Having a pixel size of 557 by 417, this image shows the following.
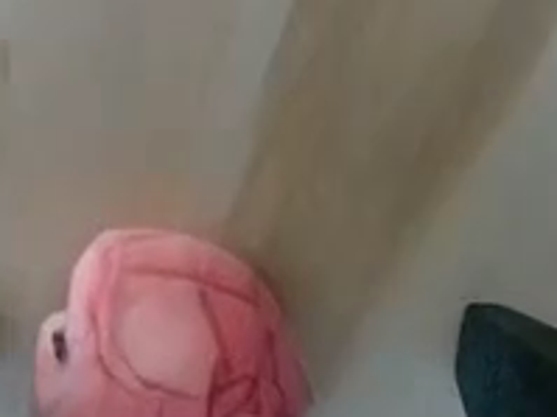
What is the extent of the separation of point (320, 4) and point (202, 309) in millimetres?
37

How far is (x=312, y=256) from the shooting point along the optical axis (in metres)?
0.115

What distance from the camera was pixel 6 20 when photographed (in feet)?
0.332

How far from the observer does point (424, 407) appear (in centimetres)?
12.4

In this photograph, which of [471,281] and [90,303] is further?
[471,281]

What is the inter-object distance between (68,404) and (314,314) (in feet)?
0.120

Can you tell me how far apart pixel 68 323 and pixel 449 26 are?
0.178ft

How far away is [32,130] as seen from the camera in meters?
0.106

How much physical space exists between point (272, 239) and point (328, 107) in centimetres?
1.8

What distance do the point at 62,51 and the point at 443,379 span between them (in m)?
0.064

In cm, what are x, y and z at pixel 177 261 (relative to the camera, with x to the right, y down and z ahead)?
(-1.1, 0.6, 9.8)

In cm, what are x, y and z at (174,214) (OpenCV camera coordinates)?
(-1.3, 0.1, 11.1)

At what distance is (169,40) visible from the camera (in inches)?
4.08

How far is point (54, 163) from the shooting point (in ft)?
0.354

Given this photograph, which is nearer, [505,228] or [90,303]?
[90,303]

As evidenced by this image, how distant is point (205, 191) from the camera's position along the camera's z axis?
0.363 ft

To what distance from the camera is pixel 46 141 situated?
0.107 m

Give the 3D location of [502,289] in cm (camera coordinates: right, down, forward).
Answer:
(2.7, 1.0, 11.9)

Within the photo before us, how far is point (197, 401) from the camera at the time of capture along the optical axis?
0.312 ft

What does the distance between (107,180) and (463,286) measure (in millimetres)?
46
